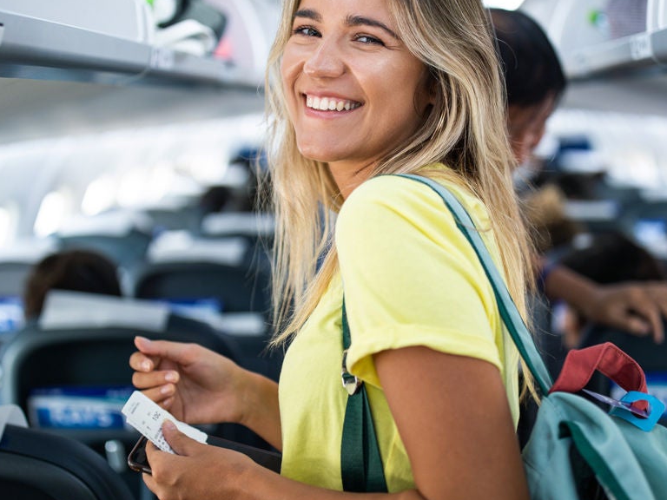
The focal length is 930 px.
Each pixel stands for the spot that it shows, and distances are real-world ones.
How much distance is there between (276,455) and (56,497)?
0.36 m

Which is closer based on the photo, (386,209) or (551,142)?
(386,209)

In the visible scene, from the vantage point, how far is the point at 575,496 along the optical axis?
1.25 metres

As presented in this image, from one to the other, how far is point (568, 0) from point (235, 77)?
1.83 m

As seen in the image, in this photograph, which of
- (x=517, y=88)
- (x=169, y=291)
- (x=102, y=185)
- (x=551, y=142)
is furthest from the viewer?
(x=551, y=142)

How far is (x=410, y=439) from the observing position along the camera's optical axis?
3.88 feet

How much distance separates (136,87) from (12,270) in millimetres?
1686

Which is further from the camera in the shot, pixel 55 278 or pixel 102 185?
pixel 102 185

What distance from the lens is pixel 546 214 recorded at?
5645mm

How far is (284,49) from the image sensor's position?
174 cm

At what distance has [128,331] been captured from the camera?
255cm

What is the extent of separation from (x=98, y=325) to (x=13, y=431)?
116 centimetres

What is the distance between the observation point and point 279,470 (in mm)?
1522

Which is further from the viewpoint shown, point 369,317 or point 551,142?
point 551,142

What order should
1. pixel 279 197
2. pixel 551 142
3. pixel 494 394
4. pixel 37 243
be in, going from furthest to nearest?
pixel 551 142 > pixel 37 243 > pixel 279 197 > pixel 494 394

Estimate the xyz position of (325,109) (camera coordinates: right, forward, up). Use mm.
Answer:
(-14, 1565, 238)

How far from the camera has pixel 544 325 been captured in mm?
2746

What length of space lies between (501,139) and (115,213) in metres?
7.54

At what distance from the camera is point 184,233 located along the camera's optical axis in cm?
752

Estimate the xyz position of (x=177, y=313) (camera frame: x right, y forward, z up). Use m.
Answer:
(-0.43, 2.56, -0.17)

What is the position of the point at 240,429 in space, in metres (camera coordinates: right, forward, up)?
(-0.28, 2.84, -0.54)

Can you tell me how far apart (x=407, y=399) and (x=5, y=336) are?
3.92 metres

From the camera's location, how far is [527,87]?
256 cm
